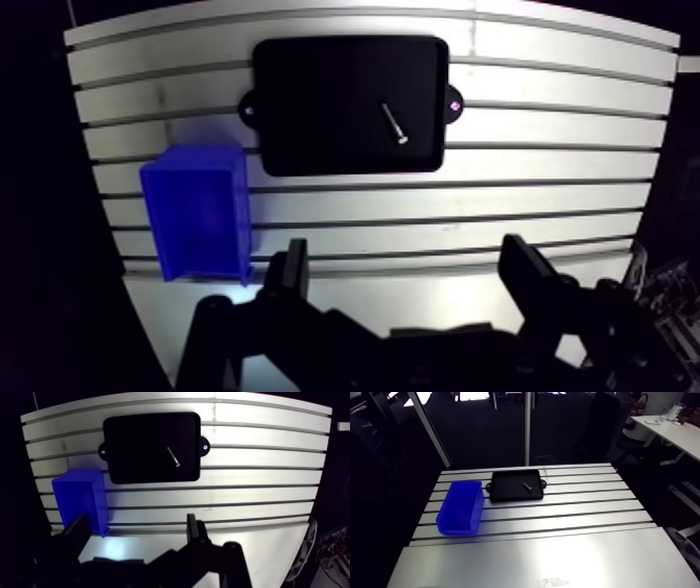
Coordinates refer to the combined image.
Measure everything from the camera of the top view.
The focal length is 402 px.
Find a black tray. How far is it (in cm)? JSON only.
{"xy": [311, 103], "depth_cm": 41.3}
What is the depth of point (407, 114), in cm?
42.0
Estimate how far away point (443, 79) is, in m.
0.393
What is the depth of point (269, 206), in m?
0.481
